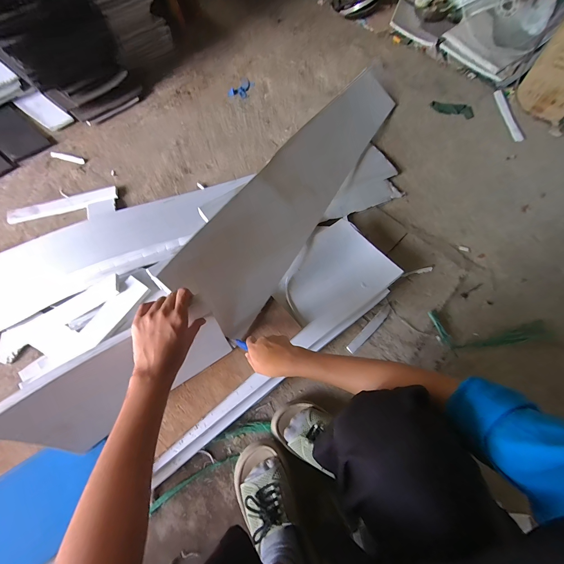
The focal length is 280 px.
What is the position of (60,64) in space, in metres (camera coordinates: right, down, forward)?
(-0.659, -0.646, 0.840)

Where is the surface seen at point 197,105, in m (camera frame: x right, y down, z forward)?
(-0.311, -0.649, 1.045)

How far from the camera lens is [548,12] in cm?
113.0

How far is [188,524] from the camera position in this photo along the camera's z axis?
1.738 feet

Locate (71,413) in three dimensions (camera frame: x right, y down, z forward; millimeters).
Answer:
(-319, 199, 429)

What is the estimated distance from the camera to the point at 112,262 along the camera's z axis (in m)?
0.65

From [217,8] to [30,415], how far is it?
1.69 meters

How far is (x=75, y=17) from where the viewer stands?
0.82 m

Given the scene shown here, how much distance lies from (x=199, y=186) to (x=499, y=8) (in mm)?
1429

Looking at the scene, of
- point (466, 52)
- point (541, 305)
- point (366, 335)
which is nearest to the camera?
point (366, 335)

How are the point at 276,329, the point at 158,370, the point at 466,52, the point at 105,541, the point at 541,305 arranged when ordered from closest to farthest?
1. the point at 105,541
2. the point at 158,370
3. the point at 276,329
4. the point at 541,305
5. the point at 466,52

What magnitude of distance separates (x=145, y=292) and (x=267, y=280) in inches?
10.27

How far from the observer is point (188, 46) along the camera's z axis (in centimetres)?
116.5

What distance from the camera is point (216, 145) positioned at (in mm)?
956

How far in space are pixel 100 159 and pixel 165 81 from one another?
1.446 ft

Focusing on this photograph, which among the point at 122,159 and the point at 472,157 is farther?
the point at 472,157

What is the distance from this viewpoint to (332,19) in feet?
4.44

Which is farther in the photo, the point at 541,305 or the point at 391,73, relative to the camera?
the point at 391,73

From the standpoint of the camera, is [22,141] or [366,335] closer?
[366,335]

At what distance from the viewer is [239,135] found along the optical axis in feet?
3.23

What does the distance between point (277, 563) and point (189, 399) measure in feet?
0.94

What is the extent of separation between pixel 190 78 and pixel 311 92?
0.47 meters

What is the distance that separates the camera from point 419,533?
0.22 meters
